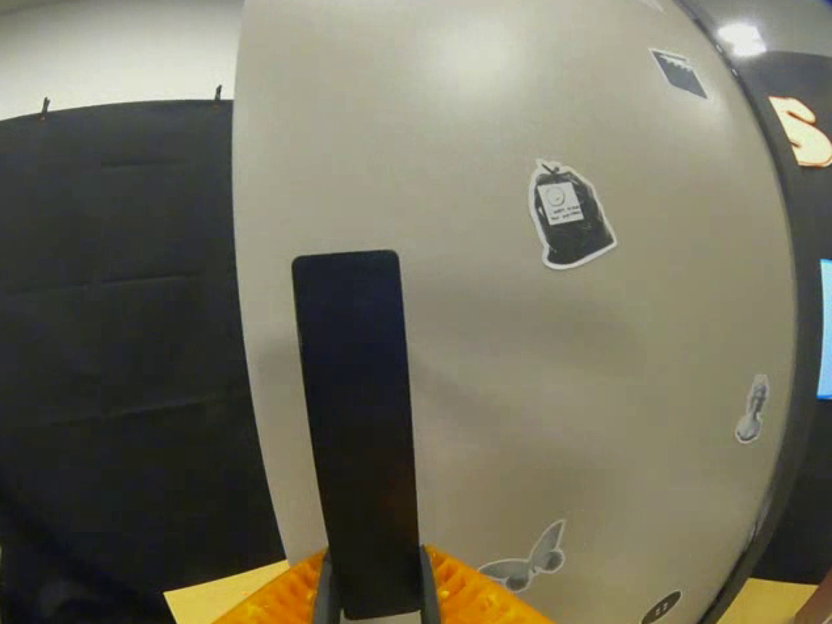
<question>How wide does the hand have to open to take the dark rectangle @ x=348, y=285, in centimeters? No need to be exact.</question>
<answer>3</answer>
